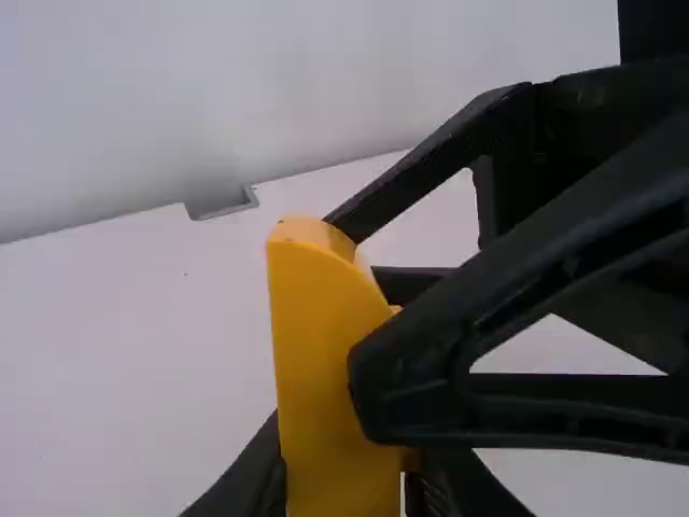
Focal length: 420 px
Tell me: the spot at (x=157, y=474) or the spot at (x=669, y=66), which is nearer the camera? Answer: The spot at (x=669, y=66)
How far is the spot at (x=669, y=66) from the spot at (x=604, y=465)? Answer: 296 mm
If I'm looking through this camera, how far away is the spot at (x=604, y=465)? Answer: 289 mm
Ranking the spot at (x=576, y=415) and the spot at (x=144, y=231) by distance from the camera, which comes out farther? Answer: The spot at (x=144, y=231)
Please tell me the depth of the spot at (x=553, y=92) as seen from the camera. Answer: 108 mm
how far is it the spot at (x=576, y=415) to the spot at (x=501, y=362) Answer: 285 mm
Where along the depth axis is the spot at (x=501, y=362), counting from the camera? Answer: 331 mm
